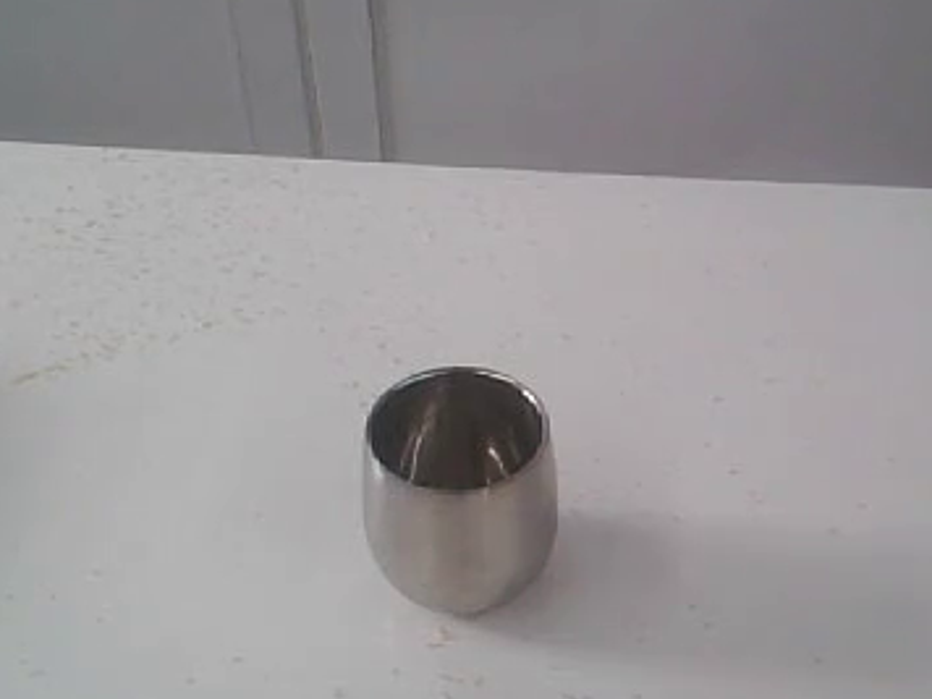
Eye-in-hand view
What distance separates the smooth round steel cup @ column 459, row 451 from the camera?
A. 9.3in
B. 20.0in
B
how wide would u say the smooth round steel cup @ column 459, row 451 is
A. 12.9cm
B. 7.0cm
B
